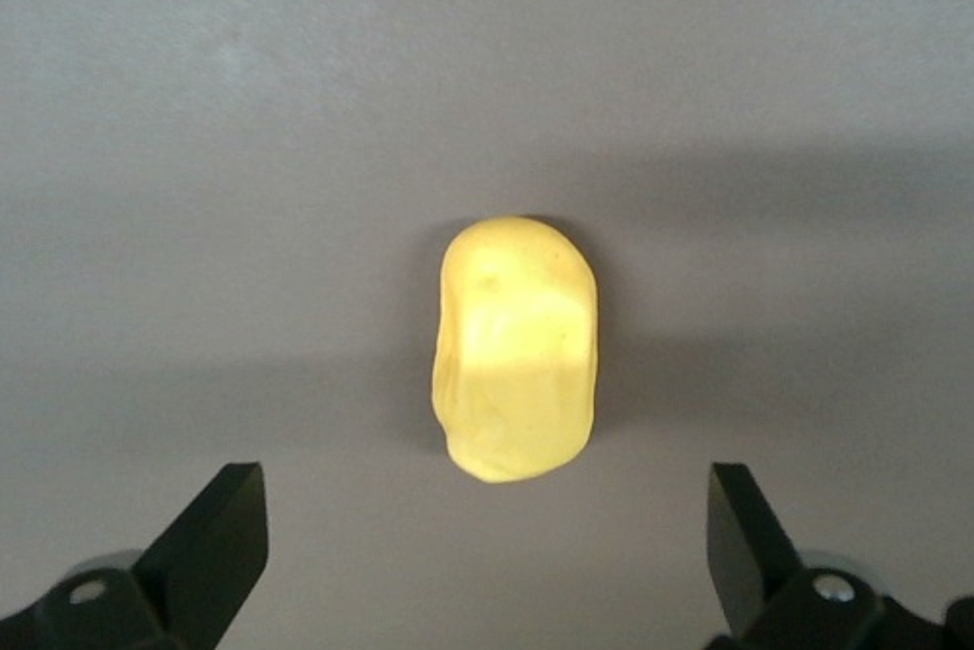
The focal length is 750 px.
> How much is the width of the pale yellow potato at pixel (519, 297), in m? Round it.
0.05 m.
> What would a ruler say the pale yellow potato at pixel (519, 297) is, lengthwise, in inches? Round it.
3 in.
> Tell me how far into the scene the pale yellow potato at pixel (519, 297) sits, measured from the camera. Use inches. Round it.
9 in.
